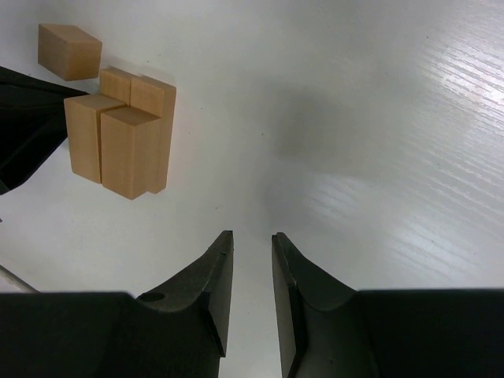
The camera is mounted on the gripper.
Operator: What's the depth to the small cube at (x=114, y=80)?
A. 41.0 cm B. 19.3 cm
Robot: B
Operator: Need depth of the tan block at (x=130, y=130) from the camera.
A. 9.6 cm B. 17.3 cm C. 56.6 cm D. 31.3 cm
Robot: B
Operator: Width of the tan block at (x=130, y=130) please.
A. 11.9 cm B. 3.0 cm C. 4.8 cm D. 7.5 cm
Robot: B
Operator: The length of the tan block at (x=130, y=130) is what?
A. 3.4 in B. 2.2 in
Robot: B
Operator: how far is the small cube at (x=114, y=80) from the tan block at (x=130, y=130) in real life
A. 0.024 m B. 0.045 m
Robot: B
